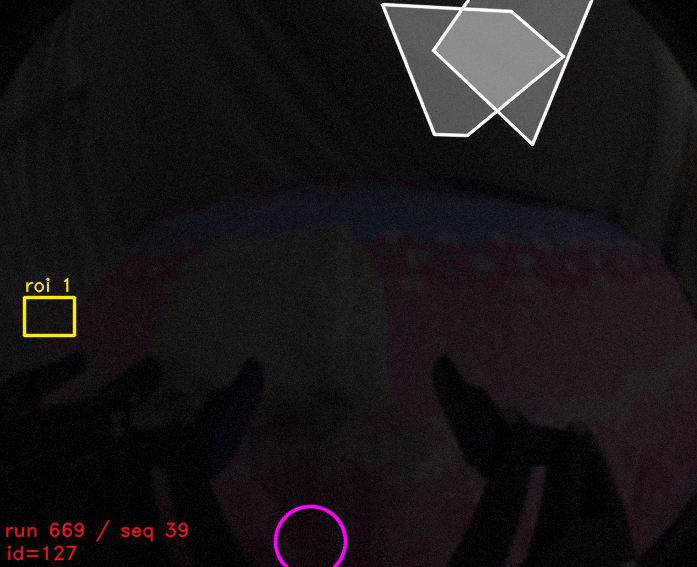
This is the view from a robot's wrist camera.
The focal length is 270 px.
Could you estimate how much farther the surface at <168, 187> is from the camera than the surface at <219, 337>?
29.1 centimetres
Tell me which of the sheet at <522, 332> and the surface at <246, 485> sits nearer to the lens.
the surface at <246, 485>
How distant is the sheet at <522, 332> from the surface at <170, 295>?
56.8 centimetres
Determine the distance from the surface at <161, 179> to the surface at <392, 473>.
73.0 centimetres
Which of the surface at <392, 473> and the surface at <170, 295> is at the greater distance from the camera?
the surface at <170, 295>
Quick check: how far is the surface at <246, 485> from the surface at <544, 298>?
45.7 centimetres
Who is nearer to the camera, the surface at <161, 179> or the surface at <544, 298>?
the surface at <544, 298>
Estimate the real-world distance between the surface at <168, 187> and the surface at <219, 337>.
53.9 centimetres
